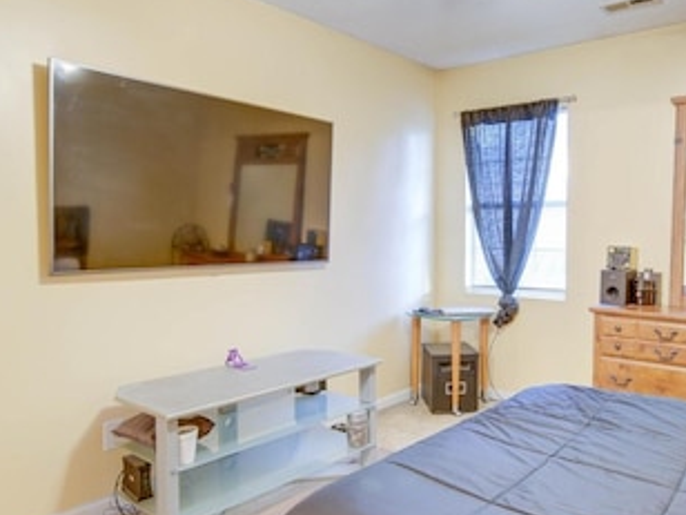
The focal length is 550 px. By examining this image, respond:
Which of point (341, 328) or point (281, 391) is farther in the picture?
point (341, 328)

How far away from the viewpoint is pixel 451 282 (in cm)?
440

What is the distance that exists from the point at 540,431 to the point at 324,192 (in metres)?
2.25

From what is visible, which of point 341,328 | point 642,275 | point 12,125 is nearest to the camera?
point 12,125

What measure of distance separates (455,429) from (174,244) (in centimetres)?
178

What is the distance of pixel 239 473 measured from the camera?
2722mm

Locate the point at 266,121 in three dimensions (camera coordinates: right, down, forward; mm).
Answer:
(-385, -773, 3256)

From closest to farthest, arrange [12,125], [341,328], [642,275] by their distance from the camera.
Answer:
[12,125]
[642,275]
[341,328]

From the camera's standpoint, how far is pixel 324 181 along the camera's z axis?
11.8ft

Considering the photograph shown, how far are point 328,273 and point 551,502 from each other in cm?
256

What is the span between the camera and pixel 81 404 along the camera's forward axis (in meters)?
2.74

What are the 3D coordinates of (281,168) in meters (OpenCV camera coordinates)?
(-0.31, -0.52, 3.35)

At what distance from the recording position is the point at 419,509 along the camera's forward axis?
1.28 m

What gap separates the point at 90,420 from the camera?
2.76 m

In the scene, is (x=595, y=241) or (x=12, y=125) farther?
(x=595, y=241)

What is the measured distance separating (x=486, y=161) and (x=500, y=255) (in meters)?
0.72

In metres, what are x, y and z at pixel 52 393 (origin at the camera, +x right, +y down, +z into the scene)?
(-1.21, 0.59, 2.67)

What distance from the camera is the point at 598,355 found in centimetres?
309

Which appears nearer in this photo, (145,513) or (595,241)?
(145,513)

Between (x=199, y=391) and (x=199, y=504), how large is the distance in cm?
47

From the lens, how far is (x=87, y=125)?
8.65ft

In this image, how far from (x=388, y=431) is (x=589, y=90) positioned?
2671 mm

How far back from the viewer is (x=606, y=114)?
343 cm
